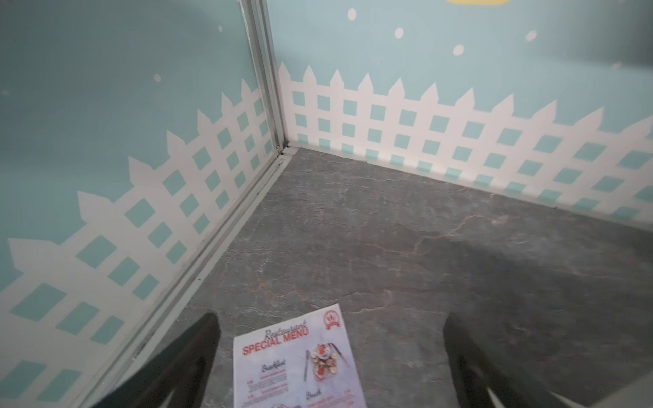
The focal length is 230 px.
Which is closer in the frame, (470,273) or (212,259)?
(470,273)

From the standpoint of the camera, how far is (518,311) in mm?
306

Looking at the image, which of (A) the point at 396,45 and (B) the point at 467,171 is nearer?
(A) the point at 396,45

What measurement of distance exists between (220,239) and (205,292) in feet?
0.31

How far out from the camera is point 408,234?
38.6 centimetres

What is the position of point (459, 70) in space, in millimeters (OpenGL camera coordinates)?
(215, 197, -376)

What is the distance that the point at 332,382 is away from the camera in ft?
0.85

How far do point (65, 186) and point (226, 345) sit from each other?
9.46 inches

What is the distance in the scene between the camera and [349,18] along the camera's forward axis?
38.5 centimetres

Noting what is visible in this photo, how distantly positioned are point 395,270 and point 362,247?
6.0 centimetres

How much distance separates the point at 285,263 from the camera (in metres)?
0.35

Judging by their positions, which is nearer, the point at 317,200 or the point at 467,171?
the point at 317,200

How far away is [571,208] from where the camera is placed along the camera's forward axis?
0.46 meters

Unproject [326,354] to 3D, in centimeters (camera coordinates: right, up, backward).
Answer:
(-0.4, -17.8, -27.7)

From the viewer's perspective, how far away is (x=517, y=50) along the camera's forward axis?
33.6cm

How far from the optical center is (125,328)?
0.33m

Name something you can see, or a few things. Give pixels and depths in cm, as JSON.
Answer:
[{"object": "menu", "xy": [300, 360], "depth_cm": 27.4}]

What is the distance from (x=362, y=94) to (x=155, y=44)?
1.092 ft
